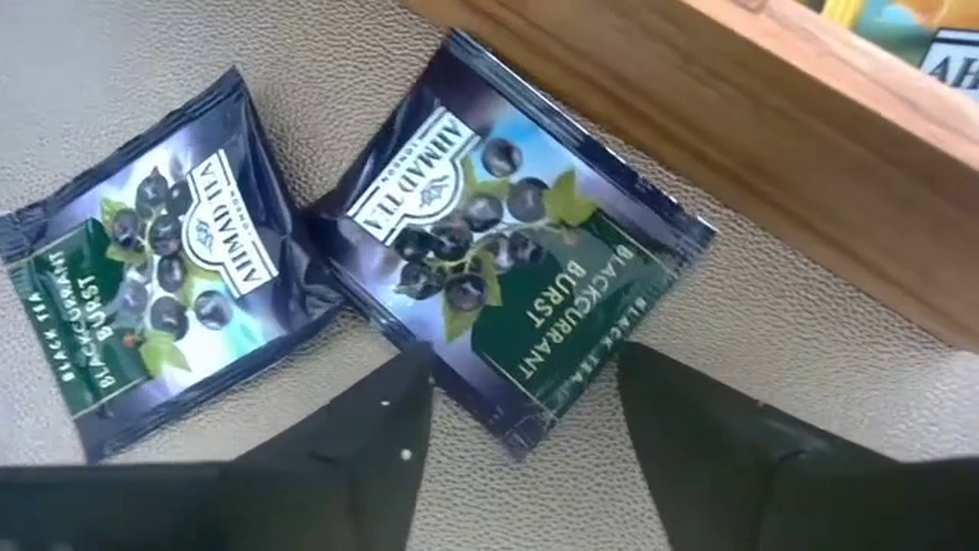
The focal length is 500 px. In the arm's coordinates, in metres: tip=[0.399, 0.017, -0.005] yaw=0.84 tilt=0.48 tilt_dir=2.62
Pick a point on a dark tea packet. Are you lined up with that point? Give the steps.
Dark tea packet: at (513, 290)
Spot straight below the gripper: (534, 362)
Error right in the image ≈ -0.005 m
Error up in the image ≈ 0.016 m
Image right, in the arm's axes = (cos(yaw), sin(yaw)) = (cos(0.84), sin(0.84)) = (0.667, 0.745)
Image up, in the arm's axes = (-sin(yaw), cos(yaw)) = (-0.745, 0.667)
Move = error right * image right + error up * image up = -0.005 * (0.667, 0.745) + 0.016 * (-0.745, 0.667) = (-0.015, 0.007) m
Goal = tip + move = (0.399, 0.017) + (-0.015, 0.007) = (0.384, 0.024) m
Length of the move = sqrt((-0.015)^2 + 0.007^2) = 0.017 m
Lined up (within 0.02 m)? 0.017 < 0.02, so yes
